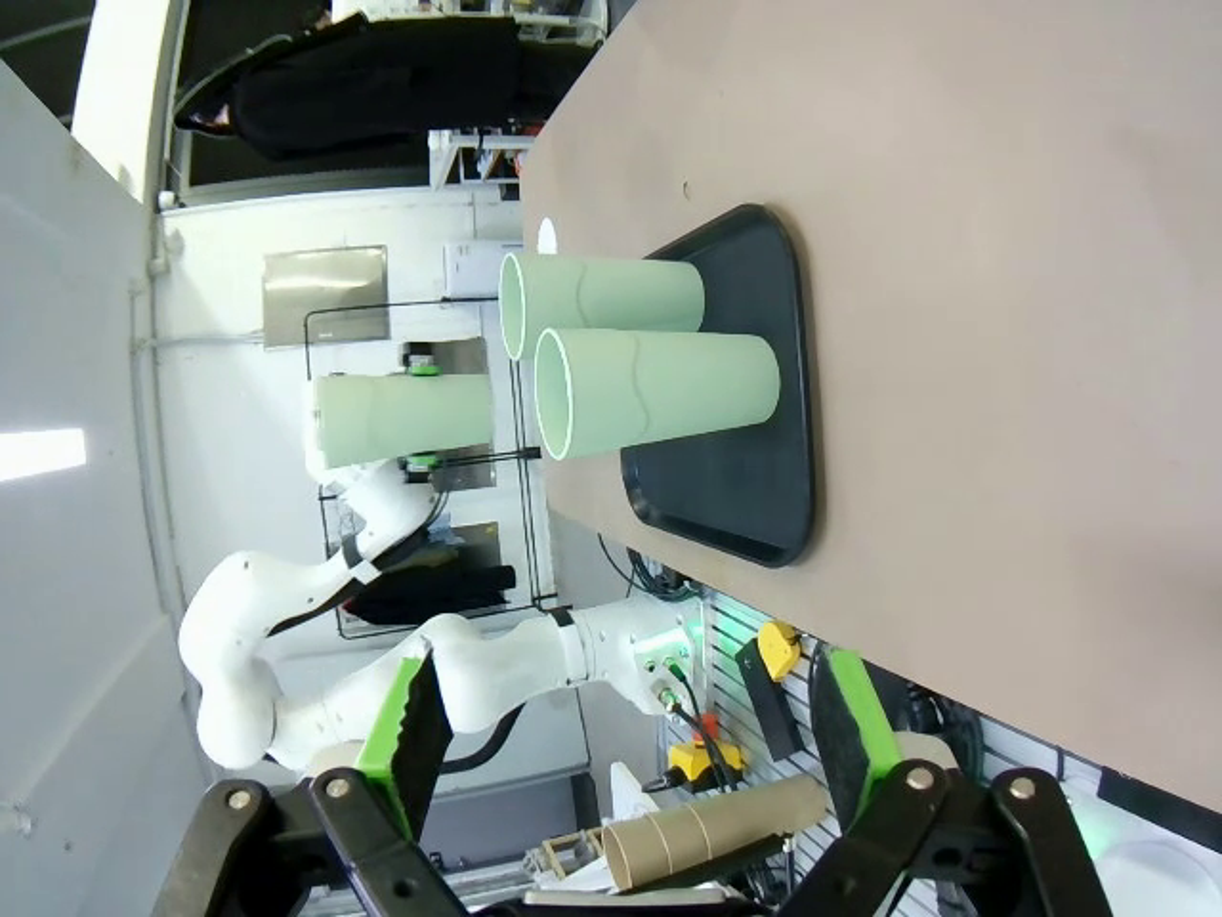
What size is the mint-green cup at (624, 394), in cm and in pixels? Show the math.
Actual span: about 17.2 cm
Edge pixels: (535, 394), (778, 394)
Span in pixels = 778 - 535 = 243 px
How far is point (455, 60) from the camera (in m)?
2.071
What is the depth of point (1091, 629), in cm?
25.7
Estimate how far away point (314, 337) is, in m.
3.839
